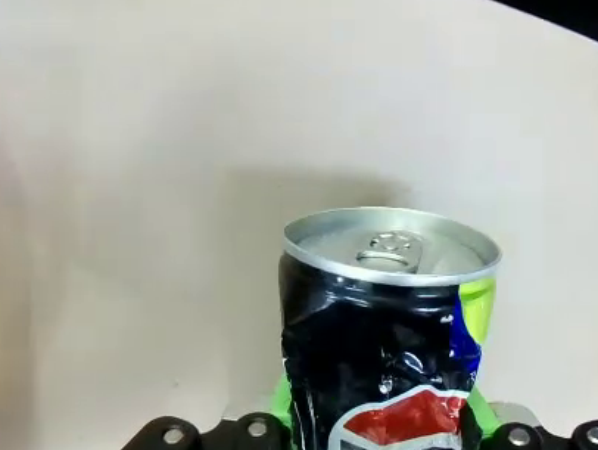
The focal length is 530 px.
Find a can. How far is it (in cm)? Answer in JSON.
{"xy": [385, 286], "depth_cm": 11.3}
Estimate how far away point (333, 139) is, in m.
0.15
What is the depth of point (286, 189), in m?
0.15
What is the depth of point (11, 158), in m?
0.14
